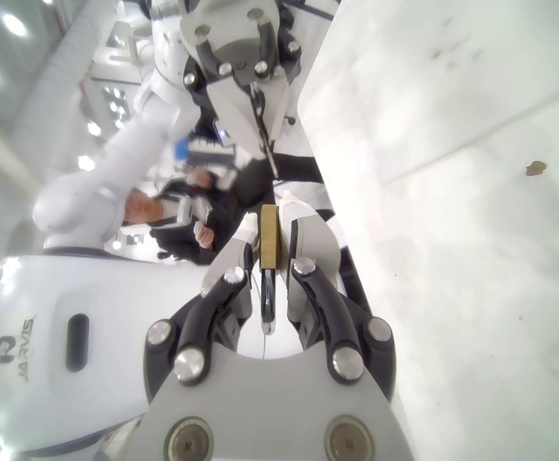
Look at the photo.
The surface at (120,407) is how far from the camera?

25.4 centimeters

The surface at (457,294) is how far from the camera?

21.1 centimeters

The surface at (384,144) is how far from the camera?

28.6 centimeters

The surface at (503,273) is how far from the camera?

17.4 centimeters

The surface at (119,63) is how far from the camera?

392.5 centimeters

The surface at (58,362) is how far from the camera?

22.7 centimeters

